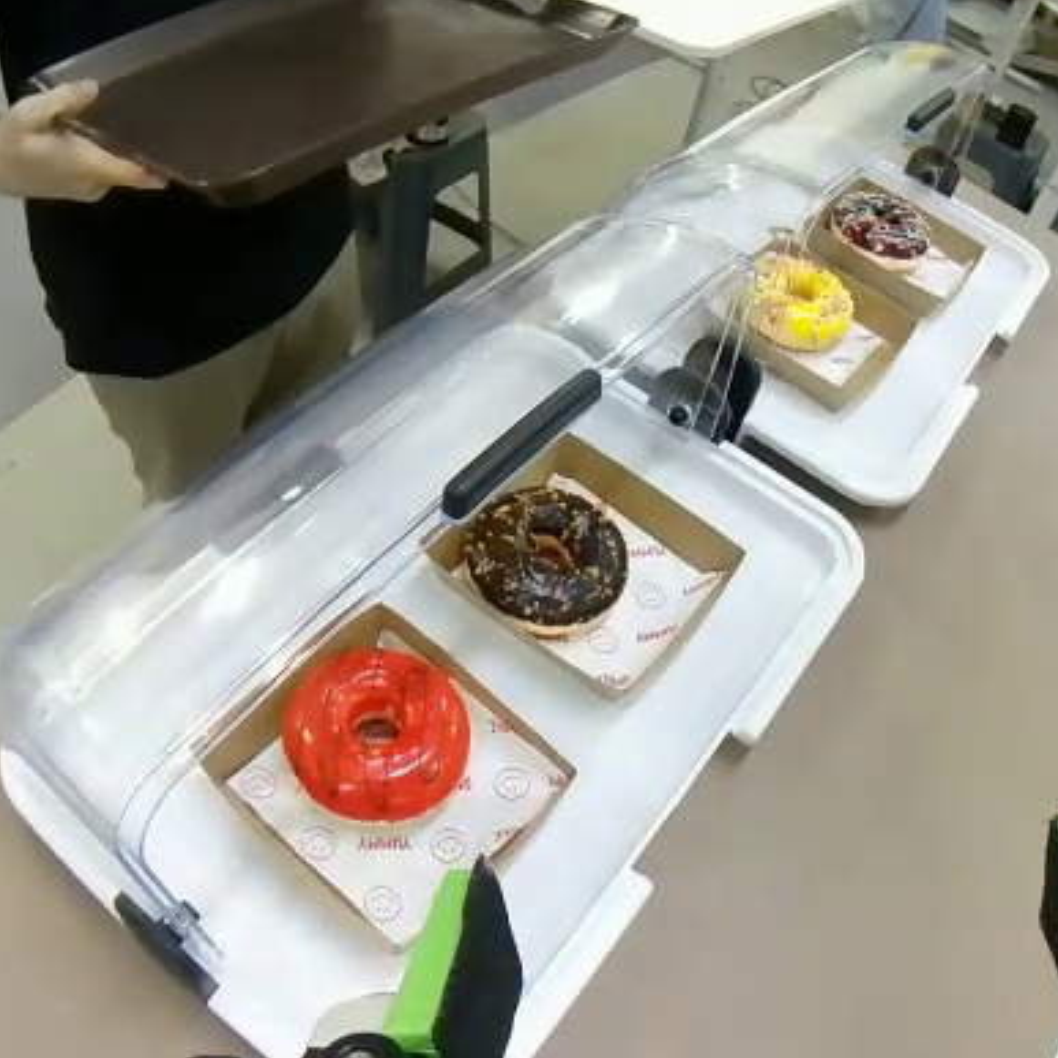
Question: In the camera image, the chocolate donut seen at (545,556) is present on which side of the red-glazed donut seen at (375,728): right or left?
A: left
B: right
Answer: B

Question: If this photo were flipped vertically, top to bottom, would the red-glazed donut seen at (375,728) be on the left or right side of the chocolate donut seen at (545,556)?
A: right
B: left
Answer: B

